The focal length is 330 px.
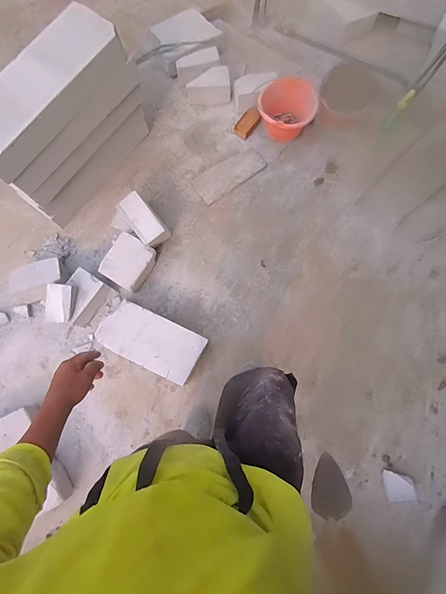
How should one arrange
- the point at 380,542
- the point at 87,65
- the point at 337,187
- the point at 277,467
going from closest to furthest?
1. the point at 277,467
2. the point at 87,65
3. the point at 380,542
4. the point at 337,187

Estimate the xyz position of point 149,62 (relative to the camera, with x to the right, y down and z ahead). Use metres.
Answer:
(-0.366, -1.170, 1.622)

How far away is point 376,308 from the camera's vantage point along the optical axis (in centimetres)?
140.5

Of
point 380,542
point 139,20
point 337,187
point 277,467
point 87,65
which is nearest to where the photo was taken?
point 277,467

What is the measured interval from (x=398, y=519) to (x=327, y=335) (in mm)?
726

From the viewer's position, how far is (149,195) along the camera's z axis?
1.51m

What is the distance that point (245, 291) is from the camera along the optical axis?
1414mm

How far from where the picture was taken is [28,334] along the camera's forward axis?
1390 mm

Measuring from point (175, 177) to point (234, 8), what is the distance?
1147 mm

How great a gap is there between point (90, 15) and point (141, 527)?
4.553ft

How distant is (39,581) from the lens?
0.637ft

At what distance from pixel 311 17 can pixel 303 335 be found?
1.72m

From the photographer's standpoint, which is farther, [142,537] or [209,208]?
[209,208]

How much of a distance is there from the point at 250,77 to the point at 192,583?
72.90 inches

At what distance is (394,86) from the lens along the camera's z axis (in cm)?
160.1

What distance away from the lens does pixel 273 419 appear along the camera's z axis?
0.63 m

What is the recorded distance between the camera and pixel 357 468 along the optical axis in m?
1.29

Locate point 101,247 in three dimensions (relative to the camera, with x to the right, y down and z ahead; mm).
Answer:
(-548, -222, 1463)

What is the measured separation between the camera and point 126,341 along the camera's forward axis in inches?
49.35

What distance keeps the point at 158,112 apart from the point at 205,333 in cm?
114.2

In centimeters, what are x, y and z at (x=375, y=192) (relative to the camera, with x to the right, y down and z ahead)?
(68.2, -46.9, 145.8)

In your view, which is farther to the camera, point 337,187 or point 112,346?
point 337,187

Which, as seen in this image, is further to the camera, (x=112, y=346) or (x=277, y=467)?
(x=112, y=346)
